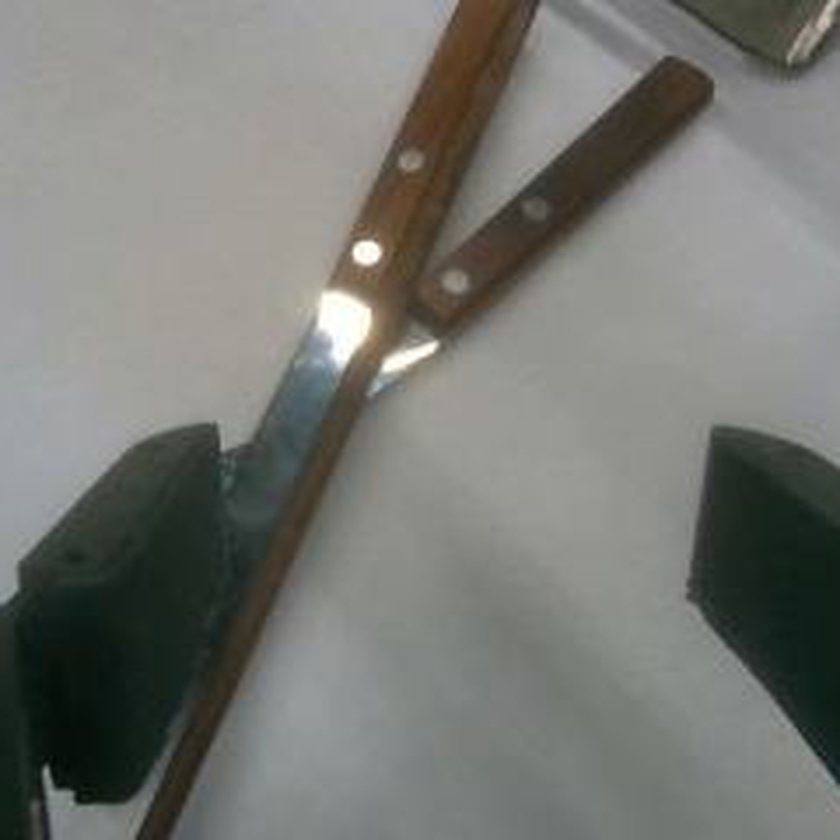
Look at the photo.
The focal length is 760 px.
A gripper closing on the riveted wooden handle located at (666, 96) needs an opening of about 1.4 cm.
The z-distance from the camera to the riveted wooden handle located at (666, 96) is 18.5 cm.
